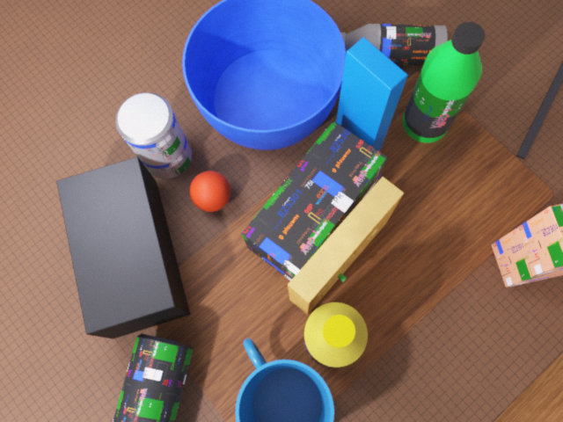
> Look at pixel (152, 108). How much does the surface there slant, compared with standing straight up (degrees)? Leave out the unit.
90
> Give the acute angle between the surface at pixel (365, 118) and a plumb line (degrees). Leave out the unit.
0
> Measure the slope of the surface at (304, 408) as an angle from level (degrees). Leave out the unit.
0
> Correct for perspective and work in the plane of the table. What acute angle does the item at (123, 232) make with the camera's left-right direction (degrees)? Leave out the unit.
73
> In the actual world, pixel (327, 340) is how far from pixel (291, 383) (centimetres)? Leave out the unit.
15.7
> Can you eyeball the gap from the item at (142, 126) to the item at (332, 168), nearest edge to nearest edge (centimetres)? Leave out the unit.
13.3
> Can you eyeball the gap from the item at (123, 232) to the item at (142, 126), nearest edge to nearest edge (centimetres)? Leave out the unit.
0.5
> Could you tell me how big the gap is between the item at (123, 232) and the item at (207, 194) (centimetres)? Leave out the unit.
4.1
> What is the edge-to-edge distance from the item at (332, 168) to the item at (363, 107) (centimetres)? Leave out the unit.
1.2
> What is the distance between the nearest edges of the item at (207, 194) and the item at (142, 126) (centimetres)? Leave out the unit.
2.8
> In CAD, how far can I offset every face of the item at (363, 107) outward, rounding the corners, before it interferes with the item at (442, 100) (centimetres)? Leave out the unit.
4.4
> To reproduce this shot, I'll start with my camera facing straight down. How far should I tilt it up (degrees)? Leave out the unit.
17
